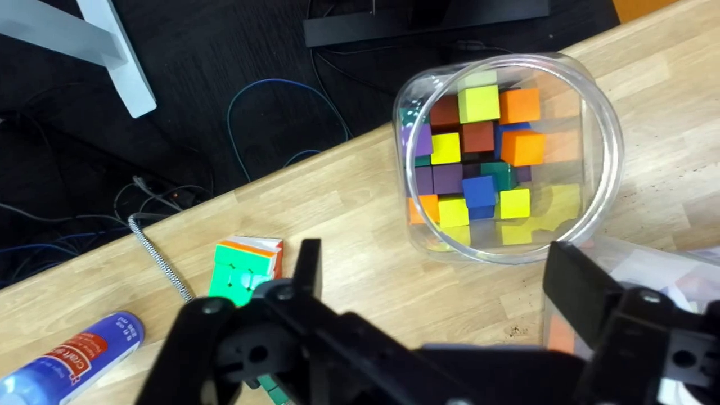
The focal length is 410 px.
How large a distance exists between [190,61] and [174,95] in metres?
0.11

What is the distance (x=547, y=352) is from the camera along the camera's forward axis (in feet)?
0.31

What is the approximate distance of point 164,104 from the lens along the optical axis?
1.18 metres

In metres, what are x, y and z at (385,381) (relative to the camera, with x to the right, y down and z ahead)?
(0.005, 0.033, 0.077)

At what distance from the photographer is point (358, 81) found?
1.14 m

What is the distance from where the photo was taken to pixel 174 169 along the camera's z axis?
3.938 feet

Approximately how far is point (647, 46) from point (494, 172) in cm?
19.7

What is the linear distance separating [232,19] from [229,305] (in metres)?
1.20

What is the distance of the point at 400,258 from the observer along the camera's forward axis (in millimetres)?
433

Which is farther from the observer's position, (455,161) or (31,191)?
(31,191)

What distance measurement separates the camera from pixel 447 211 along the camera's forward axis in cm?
36.9

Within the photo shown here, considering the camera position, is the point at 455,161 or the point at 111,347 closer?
the point at 455,161

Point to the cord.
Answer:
(160, 261)

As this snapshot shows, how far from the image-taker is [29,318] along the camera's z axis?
0.47 metres

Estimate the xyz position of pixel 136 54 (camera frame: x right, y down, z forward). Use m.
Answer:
(-0.631, -0.424, 1.165)

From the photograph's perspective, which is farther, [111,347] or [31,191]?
[31,191]

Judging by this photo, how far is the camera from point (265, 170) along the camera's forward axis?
1.18 meters

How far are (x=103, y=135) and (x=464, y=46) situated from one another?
3.458 ft
